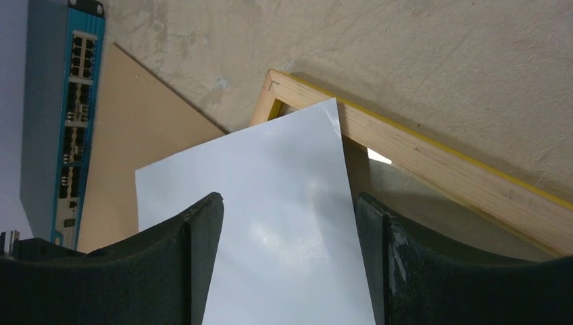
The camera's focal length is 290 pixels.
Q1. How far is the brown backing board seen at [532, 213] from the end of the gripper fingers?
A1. About 9.9 cm

